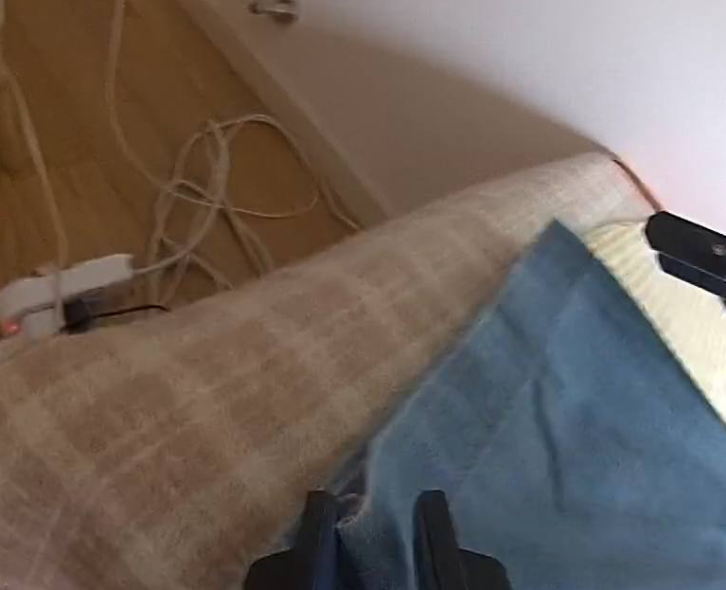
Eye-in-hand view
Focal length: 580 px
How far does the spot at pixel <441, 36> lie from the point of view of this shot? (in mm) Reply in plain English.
Around 676 mm.
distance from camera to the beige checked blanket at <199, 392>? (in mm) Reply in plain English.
Estimated at 143 mm.
